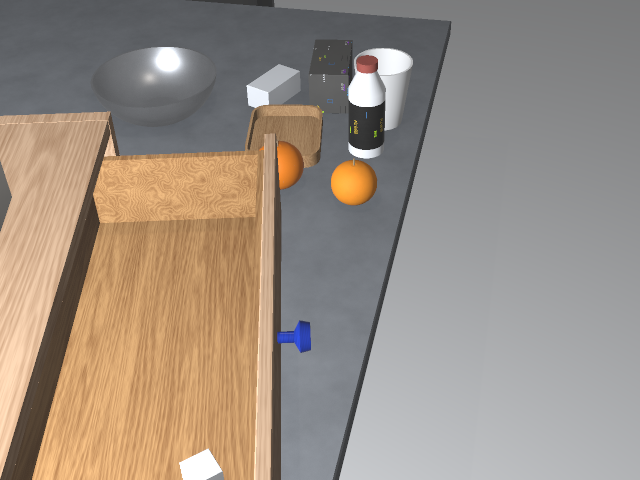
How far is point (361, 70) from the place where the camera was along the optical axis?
117.8 centimetres

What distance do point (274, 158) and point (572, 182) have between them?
1633 millimetres

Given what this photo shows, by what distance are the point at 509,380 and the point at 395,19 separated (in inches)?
30.49

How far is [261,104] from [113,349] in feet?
2.198

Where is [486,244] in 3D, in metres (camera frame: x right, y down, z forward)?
(0.415, 0.011, 2.100)

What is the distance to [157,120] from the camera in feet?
4.206

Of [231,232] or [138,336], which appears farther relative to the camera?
[231,232]

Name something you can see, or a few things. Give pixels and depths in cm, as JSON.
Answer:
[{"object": "bottle", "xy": [366, 110], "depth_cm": 120.2}, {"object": "box", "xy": [274, 87], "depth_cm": 134.7}]

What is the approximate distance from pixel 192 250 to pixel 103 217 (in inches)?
4.48

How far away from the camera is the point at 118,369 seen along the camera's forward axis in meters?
0.760

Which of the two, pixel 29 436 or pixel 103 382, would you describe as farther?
pixel 103 382

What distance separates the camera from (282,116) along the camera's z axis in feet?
4.415

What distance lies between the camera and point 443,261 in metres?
2.055

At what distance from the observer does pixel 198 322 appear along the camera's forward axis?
80.3cm

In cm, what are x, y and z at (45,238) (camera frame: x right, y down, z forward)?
(-23.4, -0.1, 71.7)

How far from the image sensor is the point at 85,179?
0.782 metres

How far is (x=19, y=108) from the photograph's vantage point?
4.562 ft
